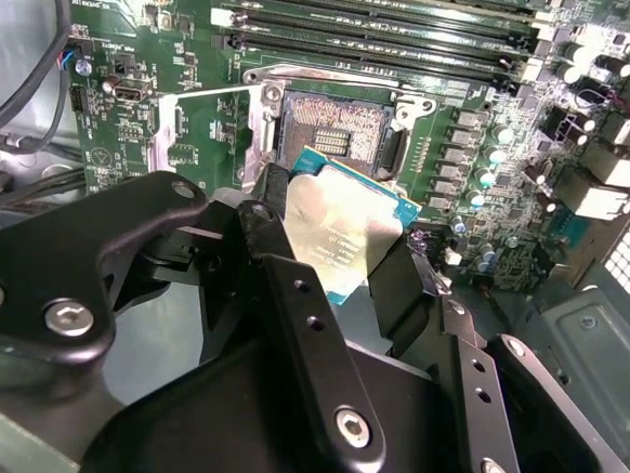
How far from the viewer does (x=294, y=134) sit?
23.7 centimetres

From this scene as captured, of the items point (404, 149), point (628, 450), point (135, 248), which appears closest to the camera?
point (135, 248)

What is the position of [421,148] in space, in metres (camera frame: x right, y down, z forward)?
(0.061, -0.050, 0.246)

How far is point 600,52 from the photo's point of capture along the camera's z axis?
21.6 centimetres

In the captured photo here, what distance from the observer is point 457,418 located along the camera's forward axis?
0.077 meters

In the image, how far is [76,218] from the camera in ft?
0.264

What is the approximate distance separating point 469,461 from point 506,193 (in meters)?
0.224

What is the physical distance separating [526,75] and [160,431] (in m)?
0.222

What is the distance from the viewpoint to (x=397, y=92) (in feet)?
0.742

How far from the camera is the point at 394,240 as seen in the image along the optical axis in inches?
5.80

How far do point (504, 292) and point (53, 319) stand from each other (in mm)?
304

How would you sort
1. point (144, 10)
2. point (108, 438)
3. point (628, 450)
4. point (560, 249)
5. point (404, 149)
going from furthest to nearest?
point (560, 249), point (404, 149), point (144, 10), point (628, 450), point (108, 438)

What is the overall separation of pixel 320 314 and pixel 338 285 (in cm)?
7.4

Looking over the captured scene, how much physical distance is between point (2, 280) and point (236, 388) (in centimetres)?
3.8

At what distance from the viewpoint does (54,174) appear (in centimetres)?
27.4

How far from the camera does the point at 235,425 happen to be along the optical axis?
62mm

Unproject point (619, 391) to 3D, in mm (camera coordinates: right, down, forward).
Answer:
(143, 72, 199)

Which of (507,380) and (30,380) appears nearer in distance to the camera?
(30,380)

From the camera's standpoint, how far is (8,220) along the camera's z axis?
0.278 m

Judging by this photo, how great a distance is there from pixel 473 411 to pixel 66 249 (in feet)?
0.257

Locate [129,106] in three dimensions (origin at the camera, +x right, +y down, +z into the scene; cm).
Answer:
(-10.2, -7.1, 23.3)

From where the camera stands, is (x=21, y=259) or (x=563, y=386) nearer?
(x=21, y=259)

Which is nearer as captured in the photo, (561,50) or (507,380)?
(507,380)
